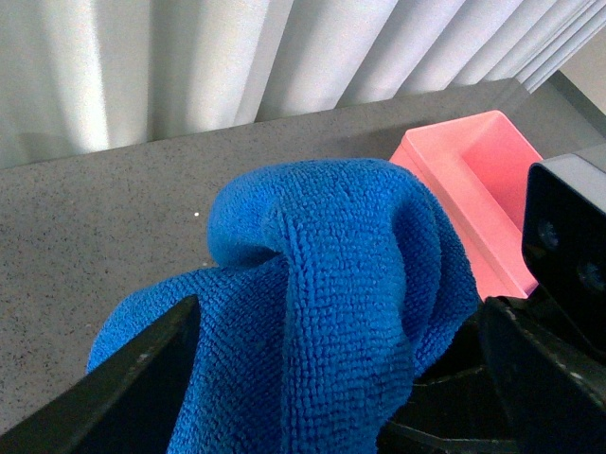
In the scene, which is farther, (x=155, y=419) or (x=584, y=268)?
(x=584, y=268)

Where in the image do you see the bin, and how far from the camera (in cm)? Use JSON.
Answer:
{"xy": [474, 180], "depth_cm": 66.6}

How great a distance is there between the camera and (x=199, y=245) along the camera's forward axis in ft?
1.413

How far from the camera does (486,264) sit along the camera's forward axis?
432 mm

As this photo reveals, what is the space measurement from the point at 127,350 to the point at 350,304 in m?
0.048

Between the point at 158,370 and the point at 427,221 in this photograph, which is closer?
the point at 158,370

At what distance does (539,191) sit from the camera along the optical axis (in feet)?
0.368

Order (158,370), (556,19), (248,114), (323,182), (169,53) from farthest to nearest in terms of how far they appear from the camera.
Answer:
(556,19), (248,114), (169,53), (323,182), (158,370)

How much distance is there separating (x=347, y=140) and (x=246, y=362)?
0.559 metres

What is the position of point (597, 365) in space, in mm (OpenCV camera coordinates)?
(58, 26, 73)

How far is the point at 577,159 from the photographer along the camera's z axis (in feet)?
0.350

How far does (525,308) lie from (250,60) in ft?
1.289

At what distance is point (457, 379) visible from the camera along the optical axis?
12.1 cm

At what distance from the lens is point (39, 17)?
320 millimetres

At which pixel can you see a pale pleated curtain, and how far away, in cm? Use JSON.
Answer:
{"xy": [190, 65], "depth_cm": 43.8}

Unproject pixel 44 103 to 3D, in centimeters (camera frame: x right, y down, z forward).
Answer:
(-27.8, -14.0, 40.3)

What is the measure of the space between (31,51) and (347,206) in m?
0.405

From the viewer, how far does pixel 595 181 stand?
10.0 centimetres

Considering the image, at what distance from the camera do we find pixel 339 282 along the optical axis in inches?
3.44
